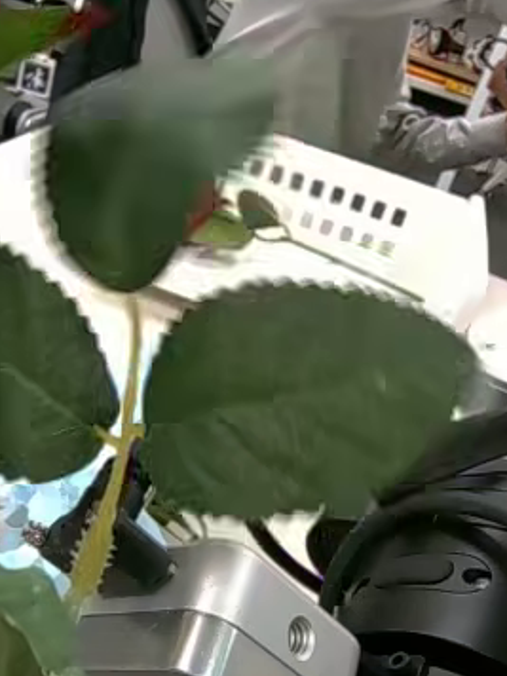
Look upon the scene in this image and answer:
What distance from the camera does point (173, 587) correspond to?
0.116m

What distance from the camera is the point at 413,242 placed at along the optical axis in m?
0.816

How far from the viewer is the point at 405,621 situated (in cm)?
17.0

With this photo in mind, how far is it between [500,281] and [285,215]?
29.1cm

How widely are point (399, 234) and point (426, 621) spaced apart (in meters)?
0.688

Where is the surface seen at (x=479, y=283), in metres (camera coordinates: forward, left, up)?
(0.644, -0.194, 0.046)

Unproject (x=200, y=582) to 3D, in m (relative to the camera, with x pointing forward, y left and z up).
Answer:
(0.115, 0.008, -0.038)

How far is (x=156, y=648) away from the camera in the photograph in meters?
0.110

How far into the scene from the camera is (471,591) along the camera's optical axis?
172 millimetres

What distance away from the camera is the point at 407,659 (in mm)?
161

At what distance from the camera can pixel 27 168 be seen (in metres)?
0.881

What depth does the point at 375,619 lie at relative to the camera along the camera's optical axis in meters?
0.177

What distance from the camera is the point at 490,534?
0.607 feet

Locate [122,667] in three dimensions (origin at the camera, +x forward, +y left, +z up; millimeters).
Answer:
(115, 21, -52)
